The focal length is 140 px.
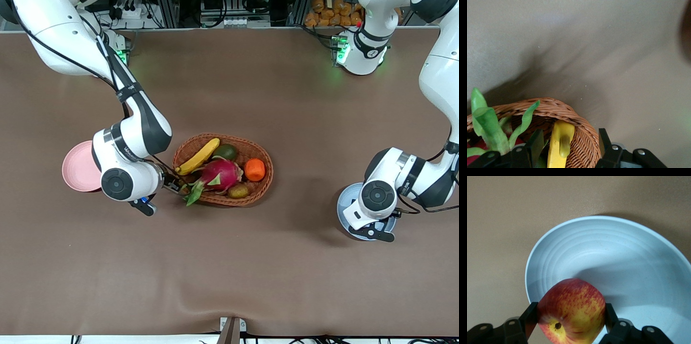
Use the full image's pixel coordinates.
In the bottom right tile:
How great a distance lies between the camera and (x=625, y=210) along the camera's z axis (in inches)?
5.36

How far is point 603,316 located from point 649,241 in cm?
8.1

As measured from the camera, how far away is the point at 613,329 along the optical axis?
10.2cm

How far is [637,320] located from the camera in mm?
164

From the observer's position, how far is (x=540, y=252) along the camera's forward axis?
16.9 centimetres

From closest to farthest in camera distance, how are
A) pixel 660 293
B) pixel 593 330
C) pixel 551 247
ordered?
pixel 593 330
pixel 660 293
pixel 551 247

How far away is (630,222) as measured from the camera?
4.41 inches

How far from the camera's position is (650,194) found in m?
0.12

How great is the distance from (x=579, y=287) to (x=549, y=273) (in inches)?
2.81

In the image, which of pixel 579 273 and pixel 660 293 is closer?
pixel 660 293

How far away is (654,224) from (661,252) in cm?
3.0

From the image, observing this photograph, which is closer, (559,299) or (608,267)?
(559,299)

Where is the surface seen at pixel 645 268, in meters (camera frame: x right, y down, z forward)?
(0.067, 0.007, 0.140)

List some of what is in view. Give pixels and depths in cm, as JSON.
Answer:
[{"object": "pale blue plate", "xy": [624, 256], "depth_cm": 14.5}]

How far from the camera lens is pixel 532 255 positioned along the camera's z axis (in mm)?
164

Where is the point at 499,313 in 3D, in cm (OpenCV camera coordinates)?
(-17.2, 11.2, 28.8)

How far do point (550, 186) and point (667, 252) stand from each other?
0.461ft

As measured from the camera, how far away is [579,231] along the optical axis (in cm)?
14.7
